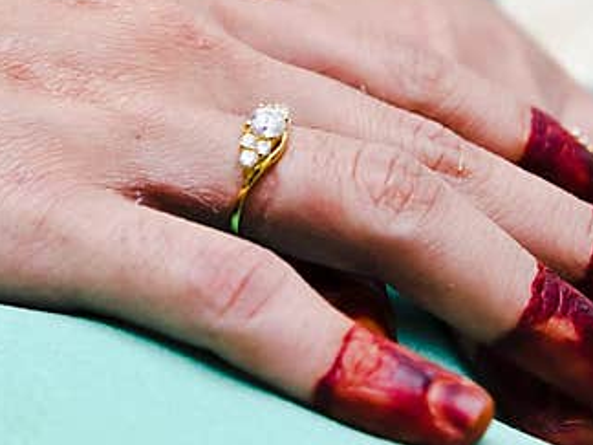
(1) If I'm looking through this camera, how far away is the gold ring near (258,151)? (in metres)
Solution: 0.323
